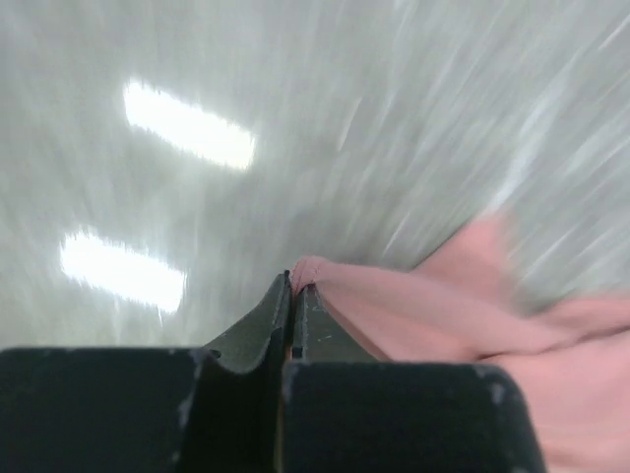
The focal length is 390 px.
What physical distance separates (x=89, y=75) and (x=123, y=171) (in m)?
0.06

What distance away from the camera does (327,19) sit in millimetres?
264

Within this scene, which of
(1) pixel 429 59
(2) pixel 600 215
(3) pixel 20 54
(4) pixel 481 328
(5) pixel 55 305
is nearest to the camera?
(3) pixel 20 54

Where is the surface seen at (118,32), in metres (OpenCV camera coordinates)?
(-0.123, -0.130, 0.240)

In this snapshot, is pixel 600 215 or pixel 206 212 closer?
pixel 206 212

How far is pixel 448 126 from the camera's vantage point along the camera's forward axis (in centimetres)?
29.2

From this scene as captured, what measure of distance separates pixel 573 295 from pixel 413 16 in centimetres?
27.0

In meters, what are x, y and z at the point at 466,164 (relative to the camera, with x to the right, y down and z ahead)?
(0.119, -0.058, 0.299)

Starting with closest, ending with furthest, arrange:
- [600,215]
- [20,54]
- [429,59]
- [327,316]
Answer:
[327,316], [20,54], [429,59], [600,215]

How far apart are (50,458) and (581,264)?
399 mm

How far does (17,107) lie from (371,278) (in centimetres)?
25.7

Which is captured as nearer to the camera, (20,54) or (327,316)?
(327,316)

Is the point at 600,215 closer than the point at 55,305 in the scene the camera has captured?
No

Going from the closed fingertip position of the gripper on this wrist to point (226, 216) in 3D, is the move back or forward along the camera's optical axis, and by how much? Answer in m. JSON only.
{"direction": "forward", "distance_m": 0.121}

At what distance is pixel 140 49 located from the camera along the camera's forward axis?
9.61 inches

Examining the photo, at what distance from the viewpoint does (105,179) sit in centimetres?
25.1

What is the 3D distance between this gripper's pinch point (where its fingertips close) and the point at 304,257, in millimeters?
135

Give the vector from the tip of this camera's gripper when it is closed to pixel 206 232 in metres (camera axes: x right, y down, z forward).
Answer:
(-0.069, -0.023, 0.119)

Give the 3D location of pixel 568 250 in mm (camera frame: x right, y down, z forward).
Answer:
(221, 10, 330)

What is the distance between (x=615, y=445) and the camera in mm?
343

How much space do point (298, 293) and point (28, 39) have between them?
0.796ft

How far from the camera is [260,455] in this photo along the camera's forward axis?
0.228ft

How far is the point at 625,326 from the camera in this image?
33.7 centimetres

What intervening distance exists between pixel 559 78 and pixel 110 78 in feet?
1.09

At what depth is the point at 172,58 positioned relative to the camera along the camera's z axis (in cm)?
24.8

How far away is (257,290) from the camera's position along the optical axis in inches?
11.10

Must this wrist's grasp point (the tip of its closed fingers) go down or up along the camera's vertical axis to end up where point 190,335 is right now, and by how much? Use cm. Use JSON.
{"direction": "down", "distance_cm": 5.2}
